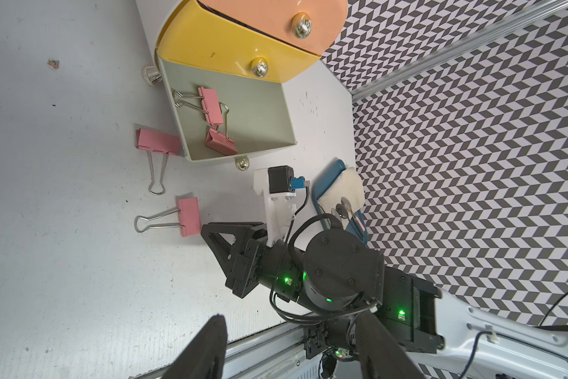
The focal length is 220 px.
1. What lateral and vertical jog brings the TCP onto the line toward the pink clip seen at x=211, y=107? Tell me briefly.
You'd go 4.3in to the left and 1.4in up.
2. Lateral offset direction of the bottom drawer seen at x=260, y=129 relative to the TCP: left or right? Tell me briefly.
Left, no doubt.
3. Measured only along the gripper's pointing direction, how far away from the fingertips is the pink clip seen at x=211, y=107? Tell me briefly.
12.6in from the fingertips.
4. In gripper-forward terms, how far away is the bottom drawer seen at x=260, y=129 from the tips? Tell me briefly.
Approximately 14.0in.
